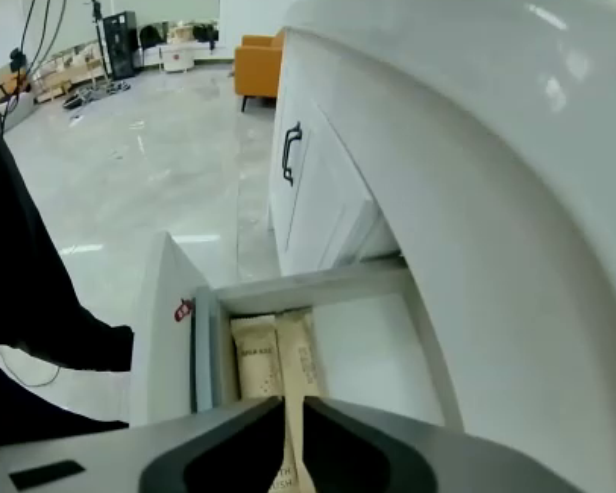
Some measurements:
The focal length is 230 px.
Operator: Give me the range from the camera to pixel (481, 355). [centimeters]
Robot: 9.3
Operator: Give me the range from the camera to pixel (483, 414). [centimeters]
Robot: 8.3
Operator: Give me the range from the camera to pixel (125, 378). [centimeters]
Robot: 63.2
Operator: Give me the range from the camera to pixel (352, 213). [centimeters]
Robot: 24.5
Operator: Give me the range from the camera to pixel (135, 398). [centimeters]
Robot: 9.1
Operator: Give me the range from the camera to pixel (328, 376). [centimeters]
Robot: 19.8
